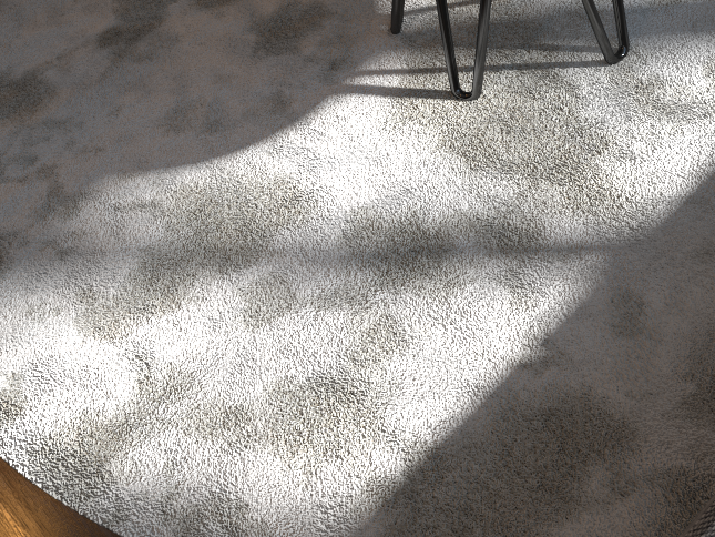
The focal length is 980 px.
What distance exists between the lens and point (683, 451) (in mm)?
1292

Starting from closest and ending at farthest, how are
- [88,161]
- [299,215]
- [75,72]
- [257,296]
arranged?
[257,296] → [299,215] → [88,161] → [75,72]

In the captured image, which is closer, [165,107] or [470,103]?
[470,103]

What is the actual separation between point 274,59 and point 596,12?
0.69 m

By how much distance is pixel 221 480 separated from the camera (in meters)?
1.42

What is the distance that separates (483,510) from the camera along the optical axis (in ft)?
4.26

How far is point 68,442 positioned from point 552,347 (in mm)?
761

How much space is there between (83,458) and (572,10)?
4.19ft

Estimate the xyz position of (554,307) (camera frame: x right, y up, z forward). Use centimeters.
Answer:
(30, -6, 150)

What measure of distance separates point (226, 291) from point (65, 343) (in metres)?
0.29

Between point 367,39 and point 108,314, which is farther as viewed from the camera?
point 367,39

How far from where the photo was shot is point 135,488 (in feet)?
4.76

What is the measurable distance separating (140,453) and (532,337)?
62 centimetres

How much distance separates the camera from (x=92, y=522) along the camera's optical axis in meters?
1.44

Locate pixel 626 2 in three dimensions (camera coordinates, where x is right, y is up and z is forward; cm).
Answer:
(54, 53, 197)

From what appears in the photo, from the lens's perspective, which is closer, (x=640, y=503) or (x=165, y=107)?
(x=640, y=503)

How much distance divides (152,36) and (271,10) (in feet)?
0.92

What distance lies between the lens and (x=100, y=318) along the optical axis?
170 centimetres

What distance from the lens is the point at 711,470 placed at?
1265 millimetres

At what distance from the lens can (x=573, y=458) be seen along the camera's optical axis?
132 cm

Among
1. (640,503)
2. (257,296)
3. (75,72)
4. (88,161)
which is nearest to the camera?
(640,503)

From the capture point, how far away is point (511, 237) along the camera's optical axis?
1.62m

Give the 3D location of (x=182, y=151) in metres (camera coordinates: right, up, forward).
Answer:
(-0.35, 0.23, 1.97)
